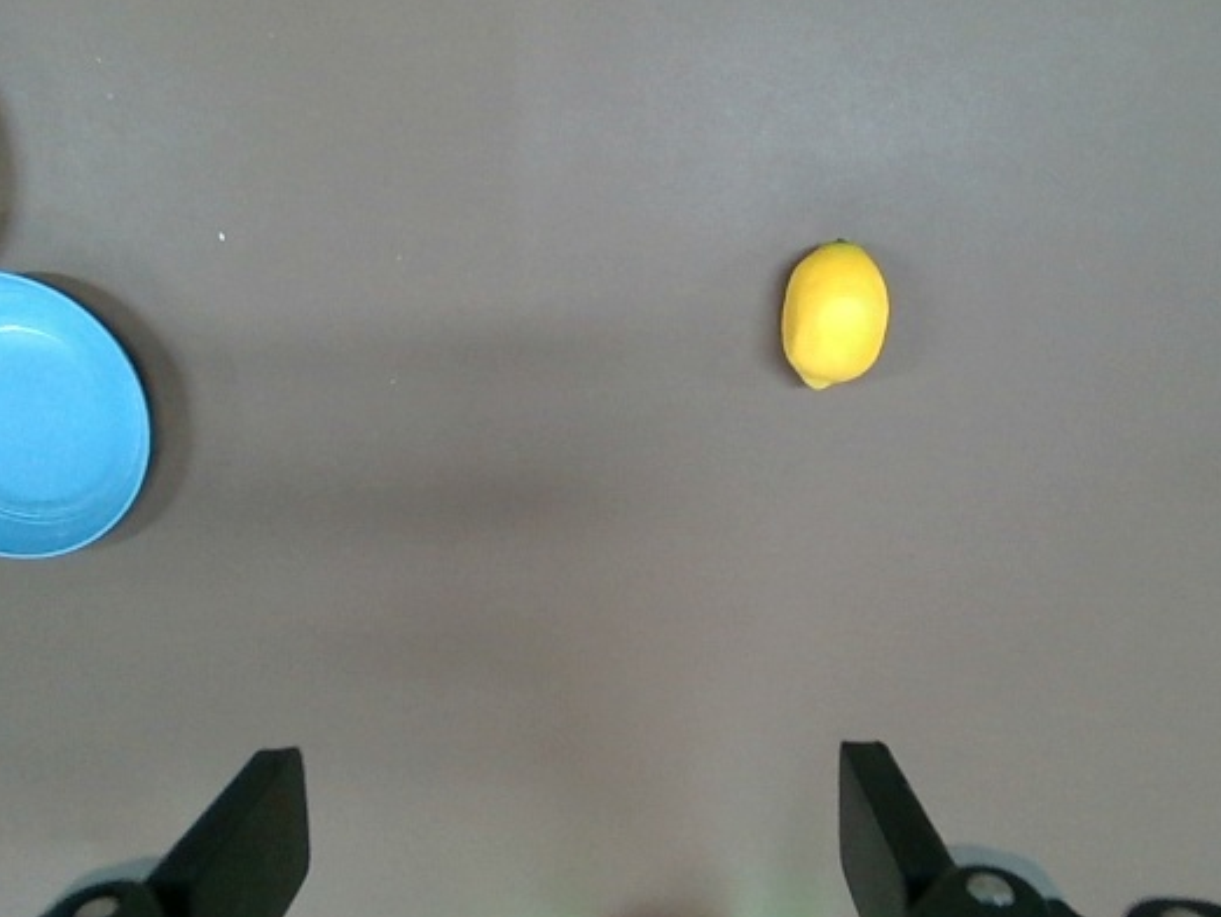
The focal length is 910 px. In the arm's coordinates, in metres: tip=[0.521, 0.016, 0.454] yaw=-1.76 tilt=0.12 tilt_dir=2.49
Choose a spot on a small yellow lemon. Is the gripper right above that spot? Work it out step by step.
Small yellow lemon: at (838, 309)
Spot straight below the gripper: (645, 370)
Gap right in the picture: about 0.115 m
Gap up in the picture: about 0.044 m
Picture right, in the arm's axes = (cos(yaw), sin(yaw)) = (cos(-1.76), sin(-1.76)) = (-0.188, -0.982)
Picture up, in the arm's axes = (-sin(yaw), cos(yaw)) = (0.982, -0.188)
Move = gap right * picture right + gap up * picture up = 0.115 * (-0.188, -0.982) + 0.044 * (0.982, -0.188) = (0.022, -0.121) m
Target = tip + move = (0.521, 0.016) + (0.022, -0.121) = (0.543, -0.105) m
Distance to move = sqrt(0.022^2 + (-0.121)^2) = 0.123 m
Lined up (within 0.02 m)? 0.123 >= 0.02, so no
